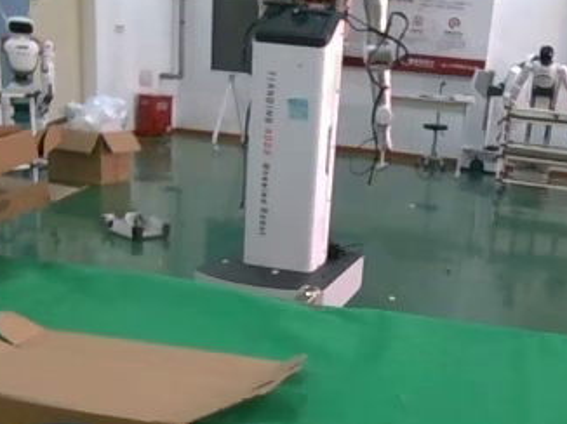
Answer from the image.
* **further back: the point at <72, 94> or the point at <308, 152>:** the point at <72, 94>
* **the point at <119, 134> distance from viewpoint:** 5.58 m
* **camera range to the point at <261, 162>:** 2.63 m
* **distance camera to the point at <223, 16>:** 6.82 m
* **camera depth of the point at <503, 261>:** 4.05 m
